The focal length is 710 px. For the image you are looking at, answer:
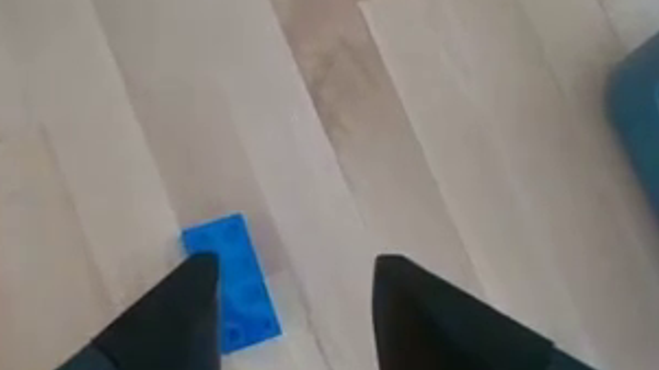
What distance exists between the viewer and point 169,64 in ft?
1.25

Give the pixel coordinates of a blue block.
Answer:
(230,281)

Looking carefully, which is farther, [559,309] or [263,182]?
[559,309]

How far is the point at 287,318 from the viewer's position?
1.229 ft

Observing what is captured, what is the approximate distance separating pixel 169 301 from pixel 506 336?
4.0 cm

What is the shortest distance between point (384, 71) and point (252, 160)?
0.09 meters

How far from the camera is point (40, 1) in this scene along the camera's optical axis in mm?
366

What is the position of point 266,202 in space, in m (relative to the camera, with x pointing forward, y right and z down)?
(0.382, -0.035, 0.009)

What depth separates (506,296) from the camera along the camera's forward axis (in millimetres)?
409

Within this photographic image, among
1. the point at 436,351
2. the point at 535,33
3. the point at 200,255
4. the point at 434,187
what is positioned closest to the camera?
the point at 436,351

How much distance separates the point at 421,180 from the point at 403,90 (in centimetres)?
5.2

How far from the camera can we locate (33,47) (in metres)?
0.36

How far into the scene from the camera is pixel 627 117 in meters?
0.43

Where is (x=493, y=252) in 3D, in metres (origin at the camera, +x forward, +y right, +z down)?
(0.411, 0.089, 0.038)

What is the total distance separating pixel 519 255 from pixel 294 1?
0.19m

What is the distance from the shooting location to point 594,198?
1.419 feet

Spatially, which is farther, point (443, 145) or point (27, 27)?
point (443, 145)

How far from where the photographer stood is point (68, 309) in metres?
0.34
